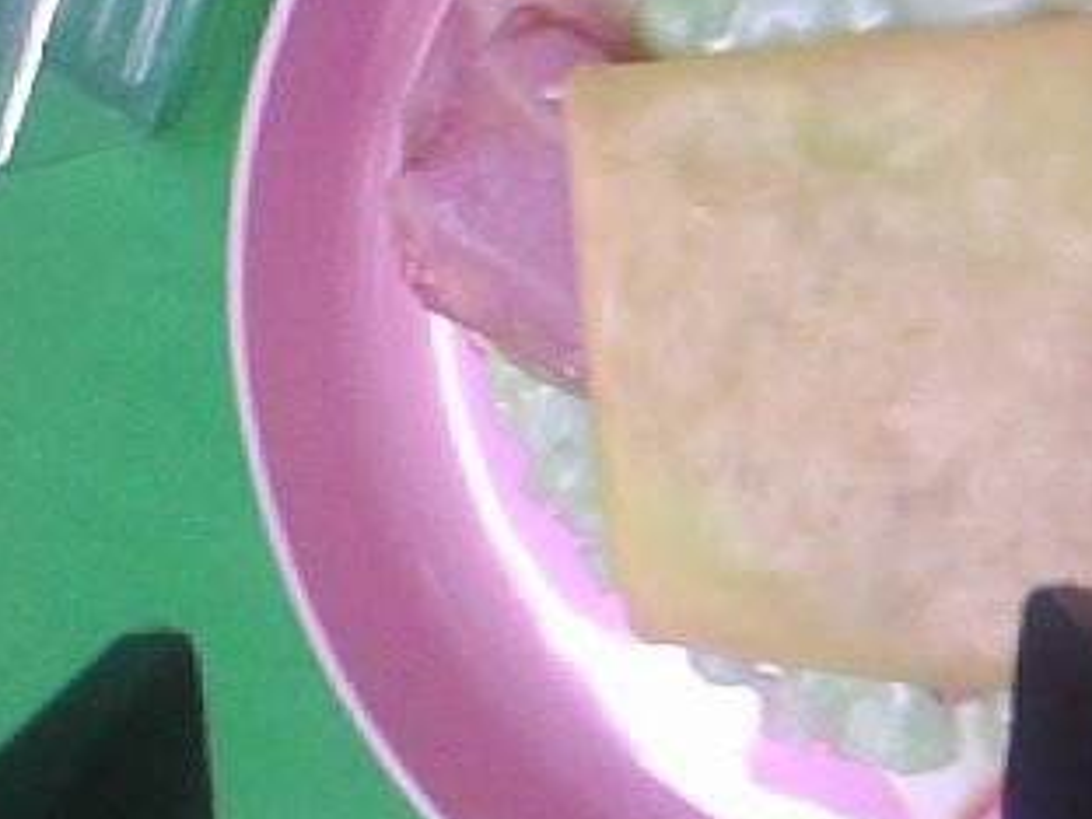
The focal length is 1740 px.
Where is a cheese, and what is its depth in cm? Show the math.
Pixel: (880, 292)
Edges: (866, 41), (917, 683)
Span in pixels = sqrt((917 - 866)^2 + (683 - 41)^2) = 644 px
Real span: about 8.6 cm
Depth = focal length * real span / span in pixels = 1740 * 8.6 / 644 = 23.2 cm
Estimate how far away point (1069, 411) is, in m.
0.220
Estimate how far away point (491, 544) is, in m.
0.297
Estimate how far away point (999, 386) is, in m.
0.223
